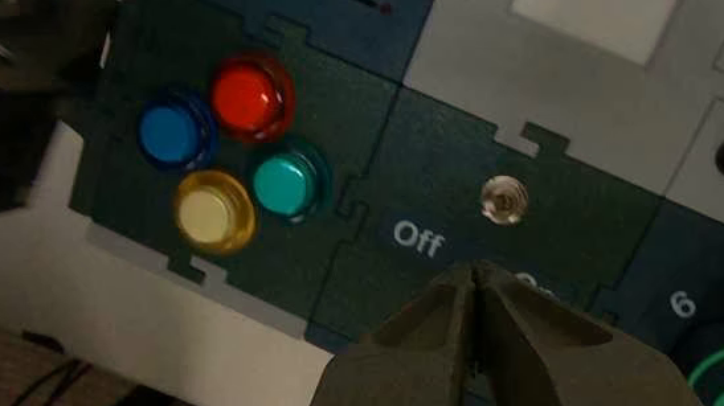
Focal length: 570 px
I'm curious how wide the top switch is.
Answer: about 1.7 cm
